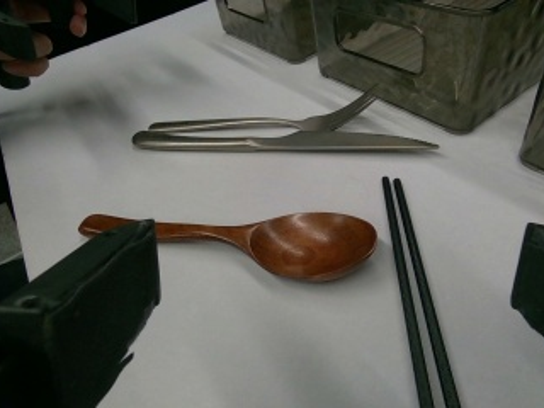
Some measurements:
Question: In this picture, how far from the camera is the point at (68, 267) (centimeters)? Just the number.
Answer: 6.2

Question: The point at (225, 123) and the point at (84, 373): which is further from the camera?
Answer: point at (225, 123)

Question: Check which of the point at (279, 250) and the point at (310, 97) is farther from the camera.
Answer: point at (310, 97)

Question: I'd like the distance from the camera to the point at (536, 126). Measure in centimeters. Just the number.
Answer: 18.4

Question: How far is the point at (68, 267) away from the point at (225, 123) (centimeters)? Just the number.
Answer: 24.4

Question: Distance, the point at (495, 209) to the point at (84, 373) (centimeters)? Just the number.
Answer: 19.3

